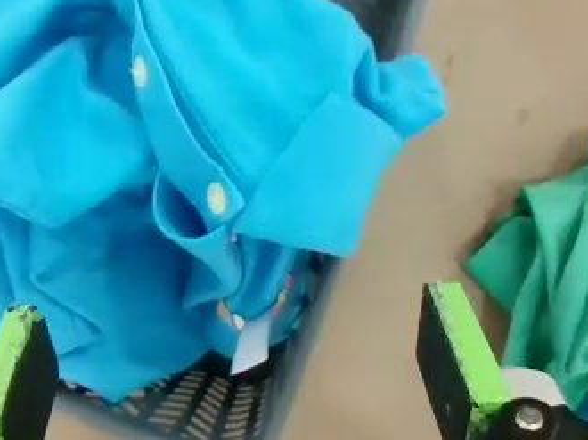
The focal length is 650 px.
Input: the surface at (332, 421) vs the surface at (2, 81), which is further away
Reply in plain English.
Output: The surface at (332, 421), it's more distant.
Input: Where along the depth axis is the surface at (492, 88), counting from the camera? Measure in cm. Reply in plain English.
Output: That's 39.7 centimetres.
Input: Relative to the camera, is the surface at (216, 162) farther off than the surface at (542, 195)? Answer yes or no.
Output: no
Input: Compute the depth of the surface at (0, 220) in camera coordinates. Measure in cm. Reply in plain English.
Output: Its depth is about 24.3 centimetres.
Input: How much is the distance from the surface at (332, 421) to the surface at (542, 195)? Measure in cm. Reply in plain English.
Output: ~18.3 centimetres
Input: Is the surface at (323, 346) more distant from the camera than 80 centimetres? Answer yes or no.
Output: no
